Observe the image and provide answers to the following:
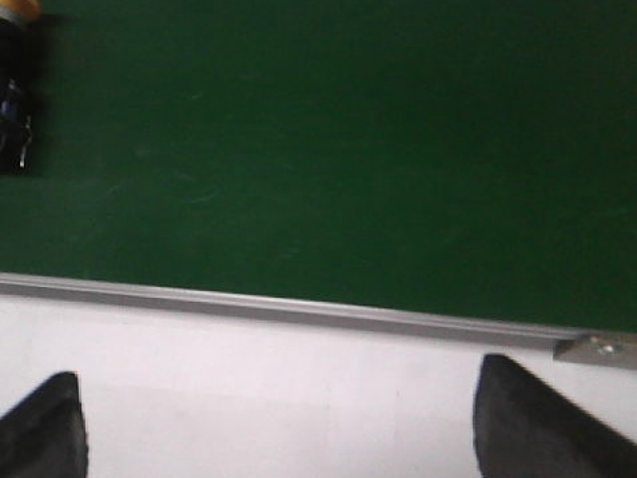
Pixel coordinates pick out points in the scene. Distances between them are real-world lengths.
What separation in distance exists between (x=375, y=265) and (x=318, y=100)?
7.0 cm

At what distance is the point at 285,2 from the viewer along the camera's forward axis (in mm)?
269

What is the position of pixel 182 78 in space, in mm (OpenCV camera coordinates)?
(-56, -66, 267)

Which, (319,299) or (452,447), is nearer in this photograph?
(319,299)

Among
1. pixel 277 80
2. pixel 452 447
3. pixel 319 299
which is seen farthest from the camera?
pixel 452 447

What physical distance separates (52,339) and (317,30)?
19.5 cm

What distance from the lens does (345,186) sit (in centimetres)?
24.7

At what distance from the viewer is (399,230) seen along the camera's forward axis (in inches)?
9.47

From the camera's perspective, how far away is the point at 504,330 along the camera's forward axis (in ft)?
0.776

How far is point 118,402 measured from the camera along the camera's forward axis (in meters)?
0.307

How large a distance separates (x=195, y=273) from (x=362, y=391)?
98mm

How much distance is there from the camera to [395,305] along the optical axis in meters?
0.234

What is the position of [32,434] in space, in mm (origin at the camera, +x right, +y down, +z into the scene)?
(-40, 27, 90)

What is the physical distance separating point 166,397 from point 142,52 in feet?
0.512

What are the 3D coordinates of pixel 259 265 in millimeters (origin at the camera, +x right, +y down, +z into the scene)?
(-22, 10, 244)

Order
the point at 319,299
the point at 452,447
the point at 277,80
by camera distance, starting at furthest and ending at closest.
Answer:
the point at 452,447, the point at 277,80, the point at 319,299

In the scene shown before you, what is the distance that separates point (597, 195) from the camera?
9.21 inches

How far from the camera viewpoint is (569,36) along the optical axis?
0.819 ft

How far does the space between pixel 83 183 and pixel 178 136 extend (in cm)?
4.3

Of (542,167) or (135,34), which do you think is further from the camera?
(135,34)

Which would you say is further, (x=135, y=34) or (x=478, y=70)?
(x=135, y=34)

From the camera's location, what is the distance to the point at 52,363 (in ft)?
1.035

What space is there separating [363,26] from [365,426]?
0.170m
